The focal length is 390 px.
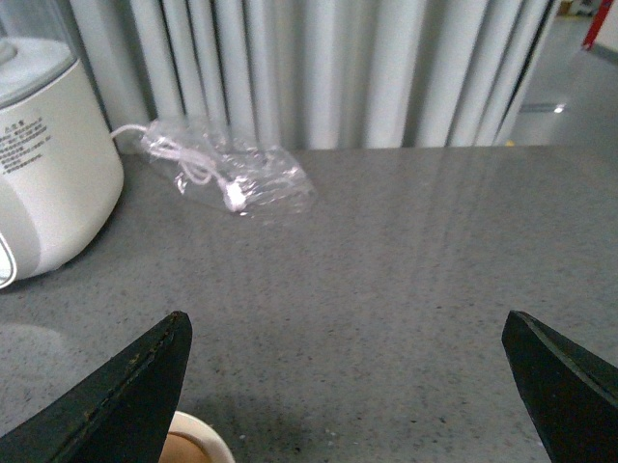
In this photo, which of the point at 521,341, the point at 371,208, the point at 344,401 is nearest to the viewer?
the point at 521,341

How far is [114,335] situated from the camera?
32.7 cm

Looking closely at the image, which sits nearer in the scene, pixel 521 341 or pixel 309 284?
pixel 521 341

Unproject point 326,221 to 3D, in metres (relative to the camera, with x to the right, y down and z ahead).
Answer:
(0.020, -0.018, 0.454)

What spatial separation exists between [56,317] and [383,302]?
0.296m

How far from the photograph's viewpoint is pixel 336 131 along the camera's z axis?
22.89 inches

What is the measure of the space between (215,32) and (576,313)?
500 mm

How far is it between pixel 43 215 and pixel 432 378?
34.8cm

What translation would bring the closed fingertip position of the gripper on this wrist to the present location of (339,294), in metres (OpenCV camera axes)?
(0.020, 0.033, 0.266)

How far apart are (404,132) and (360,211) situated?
0.651 ft

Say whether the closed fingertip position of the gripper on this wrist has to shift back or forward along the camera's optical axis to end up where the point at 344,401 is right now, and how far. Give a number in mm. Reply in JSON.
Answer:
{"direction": "forward", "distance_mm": 185}

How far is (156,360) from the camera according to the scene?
0.271 ft

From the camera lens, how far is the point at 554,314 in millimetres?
350

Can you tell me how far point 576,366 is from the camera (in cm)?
7.6

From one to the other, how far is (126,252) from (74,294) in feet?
0.215

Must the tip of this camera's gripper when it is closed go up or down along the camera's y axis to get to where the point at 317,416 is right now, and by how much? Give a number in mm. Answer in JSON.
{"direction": "down", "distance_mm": 108}

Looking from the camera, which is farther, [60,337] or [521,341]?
[60,337]

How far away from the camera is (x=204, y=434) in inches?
8.62

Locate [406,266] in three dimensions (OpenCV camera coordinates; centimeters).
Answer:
(9.9, 3.1, 39.7)

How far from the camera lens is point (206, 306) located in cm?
35.3

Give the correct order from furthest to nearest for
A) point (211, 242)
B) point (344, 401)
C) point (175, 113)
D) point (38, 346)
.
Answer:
point (175, 113) > point (211, 242) > point (38, 346) > point (344, 401)

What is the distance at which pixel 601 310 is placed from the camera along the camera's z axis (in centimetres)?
35.6

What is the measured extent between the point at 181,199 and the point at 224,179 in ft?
0.211

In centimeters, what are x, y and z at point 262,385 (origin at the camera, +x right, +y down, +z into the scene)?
(-3.7, 11.4, 29.4)

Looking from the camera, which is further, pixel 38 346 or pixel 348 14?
pixel 348 14

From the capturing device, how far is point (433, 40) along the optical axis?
1.653ft

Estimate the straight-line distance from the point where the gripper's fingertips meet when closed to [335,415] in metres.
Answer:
0.207
